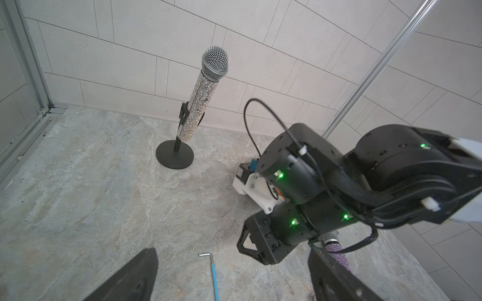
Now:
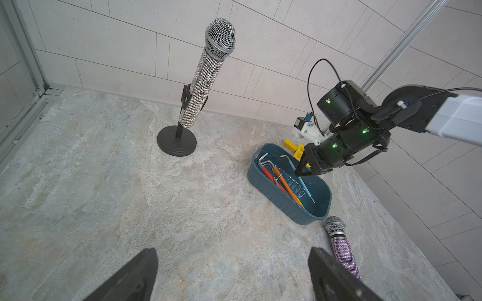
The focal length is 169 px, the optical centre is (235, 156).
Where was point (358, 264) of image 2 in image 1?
[352, 270]
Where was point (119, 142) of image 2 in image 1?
[120, 157]
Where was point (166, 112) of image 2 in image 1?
[164, 127]
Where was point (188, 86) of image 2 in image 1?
[186, 103]
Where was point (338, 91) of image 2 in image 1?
moved
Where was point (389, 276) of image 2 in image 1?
[384, 283]
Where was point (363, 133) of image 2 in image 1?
moved
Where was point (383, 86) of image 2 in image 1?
[367, 101]
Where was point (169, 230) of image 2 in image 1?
[168, 240]
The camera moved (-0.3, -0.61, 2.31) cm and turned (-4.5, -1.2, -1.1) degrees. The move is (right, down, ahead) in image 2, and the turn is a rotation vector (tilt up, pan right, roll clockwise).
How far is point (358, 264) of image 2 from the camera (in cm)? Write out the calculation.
In image 1: (352, 270)
Lens distortion: small, but non-square pixels can throw off triangulation
Depth ~ 43.0 cm
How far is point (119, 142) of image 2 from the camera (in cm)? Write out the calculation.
In image 1: (120, 157)
Lens distortion: small
Corrected for the turn = (120, 157) rotated by (4.5, 1.2, 1.1) degrees = (125, 142)
Parallax in x = 125 - 119 = 6 px, too small to triangulate
Depth ~ 41.8 cm
